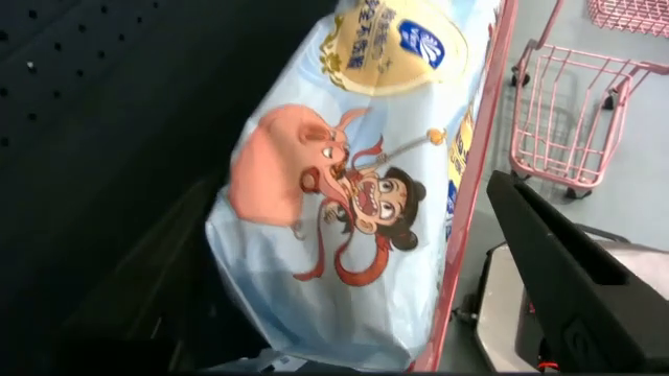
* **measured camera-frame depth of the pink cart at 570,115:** 138.9 centimetres
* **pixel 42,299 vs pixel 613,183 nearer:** pixel 42,299
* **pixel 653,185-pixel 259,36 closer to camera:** pixel 259,36
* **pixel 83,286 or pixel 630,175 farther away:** pixel 630,175
